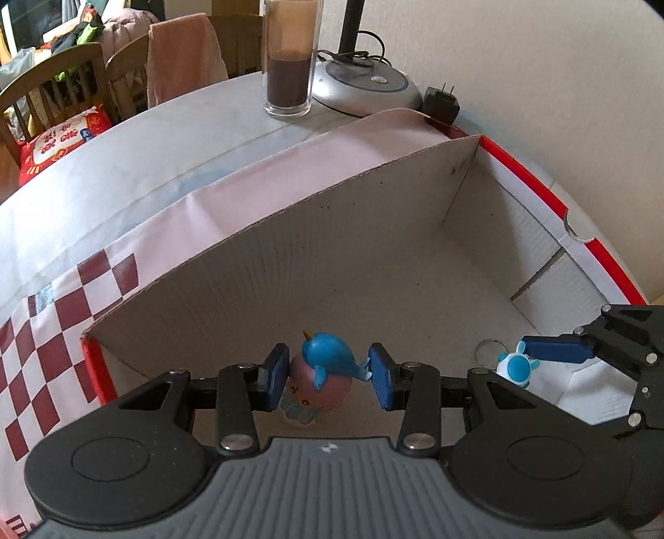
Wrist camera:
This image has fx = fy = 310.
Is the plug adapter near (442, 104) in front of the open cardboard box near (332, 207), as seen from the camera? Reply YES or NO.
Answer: NO
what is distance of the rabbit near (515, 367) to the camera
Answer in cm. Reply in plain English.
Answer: Looks like 16.7 cm.
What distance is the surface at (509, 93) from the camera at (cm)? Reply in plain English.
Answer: About 40.7 cm.
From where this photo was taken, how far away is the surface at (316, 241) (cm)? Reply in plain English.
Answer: I'd estimate 17.3 cm.
